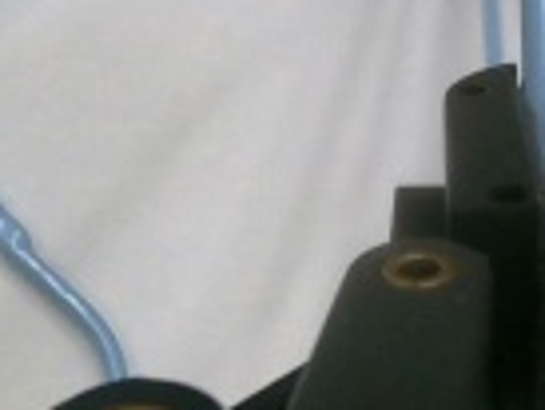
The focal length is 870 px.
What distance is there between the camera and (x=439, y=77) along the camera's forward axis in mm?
238

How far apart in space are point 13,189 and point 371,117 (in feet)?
0.281

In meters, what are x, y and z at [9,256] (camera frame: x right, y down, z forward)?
(-0.051, 0.011, 0.191)

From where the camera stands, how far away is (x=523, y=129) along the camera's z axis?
0.098m

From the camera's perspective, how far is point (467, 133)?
0.099 meters

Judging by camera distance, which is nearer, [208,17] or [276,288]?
[276,288]

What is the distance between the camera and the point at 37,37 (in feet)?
0.695

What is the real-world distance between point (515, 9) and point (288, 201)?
0.325ft

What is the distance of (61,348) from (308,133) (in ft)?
0.249

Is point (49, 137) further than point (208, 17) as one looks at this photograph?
No

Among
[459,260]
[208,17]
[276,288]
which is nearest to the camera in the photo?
[459,260]

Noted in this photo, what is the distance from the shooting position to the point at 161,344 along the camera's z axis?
0.632ft

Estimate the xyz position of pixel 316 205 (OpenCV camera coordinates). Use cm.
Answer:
(1.1, 0.0, 21.4)

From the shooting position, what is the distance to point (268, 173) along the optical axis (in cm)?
21.4

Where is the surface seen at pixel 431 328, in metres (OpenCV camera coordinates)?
(0.013, 0.010, 0.070)

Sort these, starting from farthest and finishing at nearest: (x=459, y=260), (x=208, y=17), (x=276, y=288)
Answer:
1. (x=208, y=17)
2. (x=276, y=288)
3. (x=459, y=260)

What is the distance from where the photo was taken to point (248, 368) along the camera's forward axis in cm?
19.5

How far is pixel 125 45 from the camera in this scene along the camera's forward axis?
217 millimetres

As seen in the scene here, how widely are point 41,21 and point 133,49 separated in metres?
0.020

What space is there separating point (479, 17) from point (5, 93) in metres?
0.128

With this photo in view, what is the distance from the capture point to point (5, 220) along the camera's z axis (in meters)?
0.193

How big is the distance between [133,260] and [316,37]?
77mm
